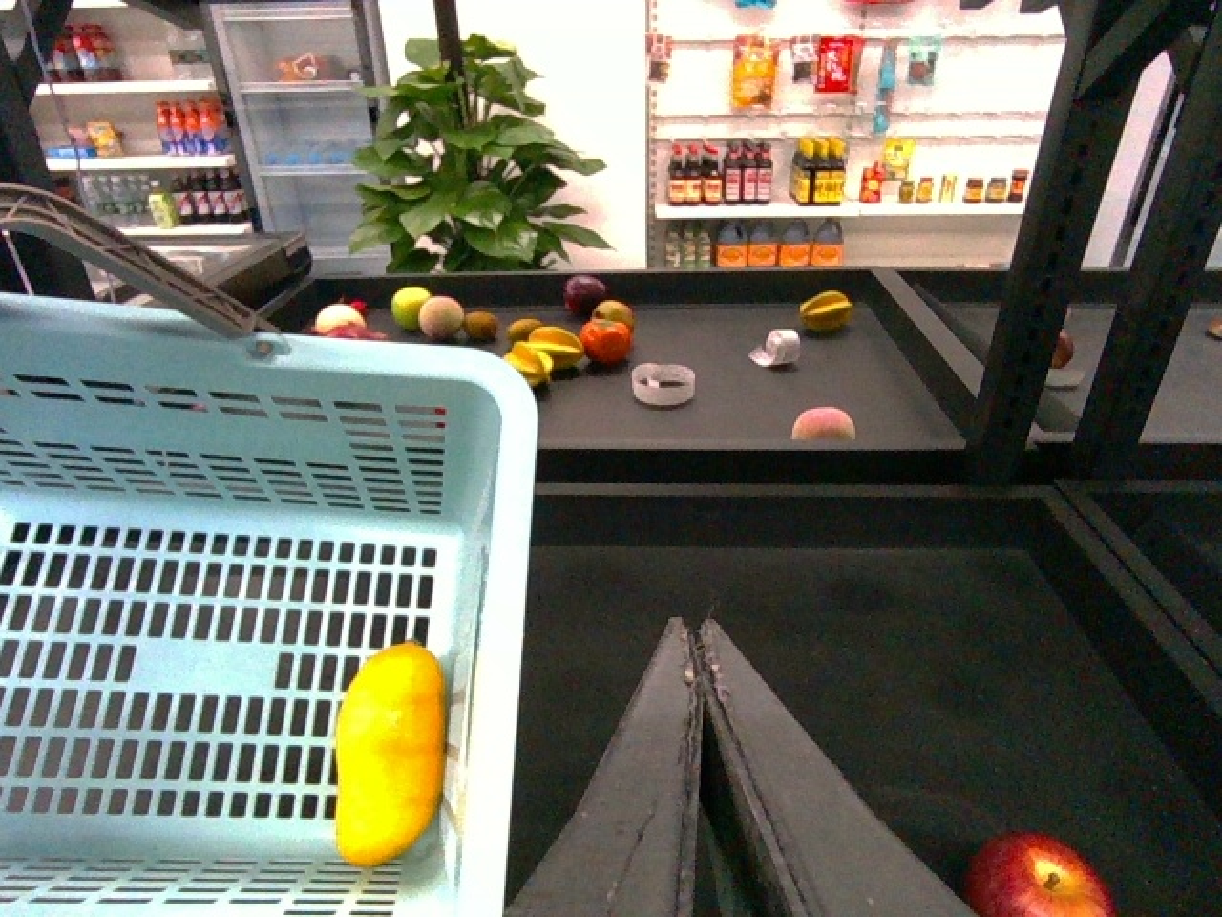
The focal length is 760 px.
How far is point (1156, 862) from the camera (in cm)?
52.2
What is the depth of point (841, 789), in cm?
6.9
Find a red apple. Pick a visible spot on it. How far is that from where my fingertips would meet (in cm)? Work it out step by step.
Where the fingertips would meet: at (672, 637), depth ≈ 10.0 cm
Red apple: at (1035, 883), depth ≈ 45.3 cm
Ahead = object depth - fingertip depth = 45.3 - 10.0 = 35.3 cm
Right of the fingertips ≈ 24.7 cm
Down from the fingertips ≈ 22.8 cm
Total distance = sqrt(ahead^2 + right^2 + down^2) = sqrt(35.3^2 + 24.7^2 + 22.8^2) = 48.7 cm
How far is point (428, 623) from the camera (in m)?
0.483
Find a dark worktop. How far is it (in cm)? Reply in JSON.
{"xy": [860, 593], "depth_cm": 76.6}
